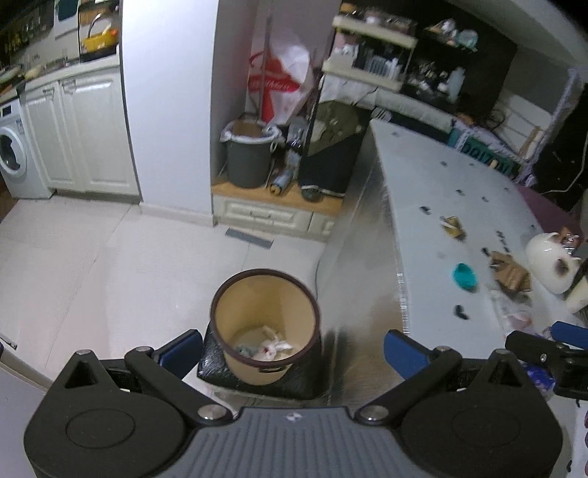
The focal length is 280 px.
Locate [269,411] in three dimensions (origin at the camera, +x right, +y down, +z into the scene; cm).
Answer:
(-0.6, 3.5, 6.0)

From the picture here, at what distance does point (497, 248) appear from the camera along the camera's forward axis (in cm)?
52.9

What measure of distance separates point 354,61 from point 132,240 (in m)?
1.344

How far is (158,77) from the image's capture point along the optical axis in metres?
0.800

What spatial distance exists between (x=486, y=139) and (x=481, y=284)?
0.888m

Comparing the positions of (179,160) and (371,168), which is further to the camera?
(179,160)

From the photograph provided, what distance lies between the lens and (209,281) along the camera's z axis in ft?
3.971

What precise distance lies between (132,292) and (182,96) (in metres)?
0.881

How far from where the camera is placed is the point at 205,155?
1095 mm

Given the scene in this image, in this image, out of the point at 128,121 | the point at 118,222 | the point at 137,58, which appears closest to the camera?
the point at 137,58

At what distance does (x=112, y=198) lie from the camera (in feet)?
4.514

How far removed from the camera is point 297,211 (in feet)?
4.300

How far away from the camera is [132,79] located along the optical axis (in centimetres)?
79.7

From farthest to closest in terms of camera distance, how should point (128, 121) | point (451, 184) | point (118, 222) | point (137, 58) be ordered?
point (118, 222)
point (128, 121)
point (137, 58)
point (451, 184)

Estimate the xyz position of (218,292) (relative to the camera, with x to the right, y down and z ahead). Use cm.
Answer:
(-17.1, 5.3, 60.7)

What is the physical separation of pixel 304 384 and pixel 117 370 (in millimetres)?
767

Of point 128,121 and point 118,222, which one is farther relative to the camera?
point 118,222

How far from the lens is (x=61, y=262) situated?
1103 mm

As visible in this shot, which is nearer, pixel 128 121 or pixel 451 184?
pixel 451 184

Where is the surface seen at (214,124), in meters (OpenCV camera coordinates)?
(-0.334, -0.612, 1.019)

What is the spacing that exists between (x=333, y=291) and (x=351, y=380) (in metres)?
0.405

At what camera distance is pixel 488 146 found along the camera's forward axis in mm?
899

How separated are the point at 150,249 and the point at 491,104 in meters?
2.032
